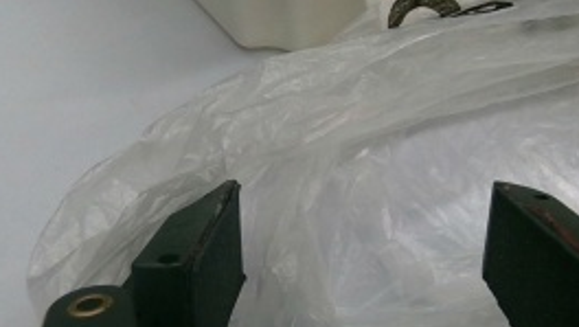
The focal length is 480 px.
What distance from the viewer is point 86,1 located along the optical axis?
20.4cm

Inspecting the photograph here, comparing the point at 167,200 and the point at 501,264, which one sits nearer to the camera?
the point at 501,264

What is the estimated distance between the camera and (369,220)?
115 mm

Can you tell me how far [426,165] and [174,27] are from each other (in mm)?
115

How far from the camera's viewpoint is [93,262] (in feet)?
0.360

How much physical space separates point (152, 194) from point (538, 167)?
0.356 ft

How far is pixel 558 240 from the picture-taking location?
0.230 feet

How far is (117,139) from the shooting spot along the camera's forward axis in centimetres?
15.2

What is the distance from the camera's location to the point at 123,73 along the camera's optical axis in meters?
0.173

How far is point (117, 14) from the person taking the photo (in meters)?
0.197

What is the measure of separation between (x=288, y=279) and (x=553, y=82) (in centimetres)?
11.8

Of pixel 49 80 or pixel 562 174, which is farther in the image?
pixel 49 80

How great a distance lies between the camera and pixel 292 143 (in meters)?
0.136

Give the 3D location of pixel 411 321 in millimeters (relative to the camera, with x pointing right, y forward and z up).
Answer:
(25, 96, -33)

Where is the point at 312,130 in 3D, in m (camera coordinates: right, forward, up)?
(0.007, 0.139, 0.009)

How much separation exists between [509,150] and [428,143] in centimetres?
2.5

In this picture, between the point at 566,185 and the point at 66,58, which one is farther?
the point at 66,58

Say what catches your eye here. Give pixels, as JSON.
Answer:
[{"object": "crumpled clear plastic bag", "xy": [466, 181]}]
